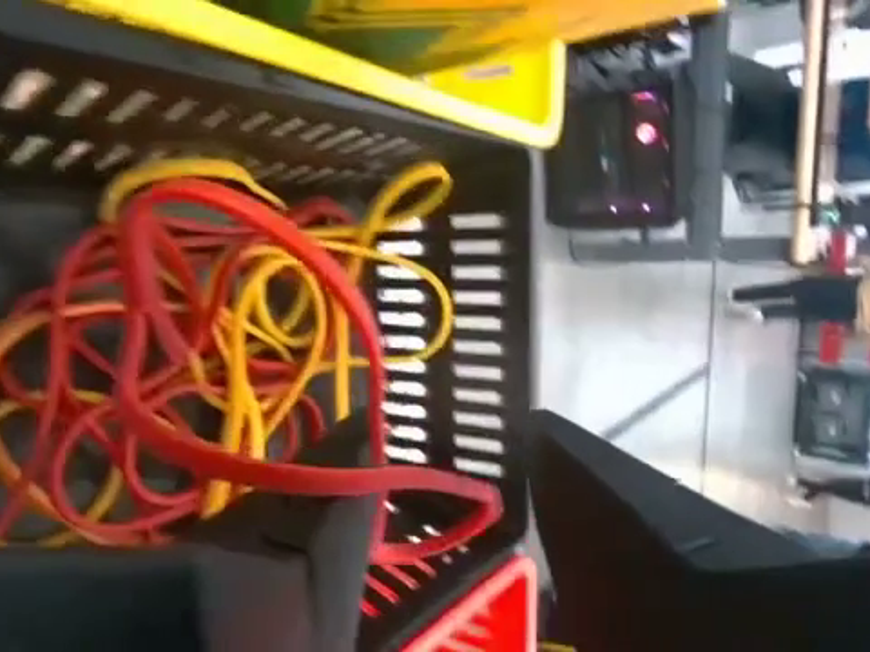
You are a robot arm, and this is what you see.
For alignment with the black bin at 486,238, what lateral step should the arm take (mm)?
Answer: right: 10 millimeters
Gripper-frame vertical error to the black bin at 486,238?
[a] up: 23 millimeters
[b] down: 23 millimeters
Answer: [a]
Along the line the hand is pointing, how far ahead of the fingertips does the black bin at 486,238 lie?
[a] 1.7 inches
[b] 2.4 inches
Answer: [b]
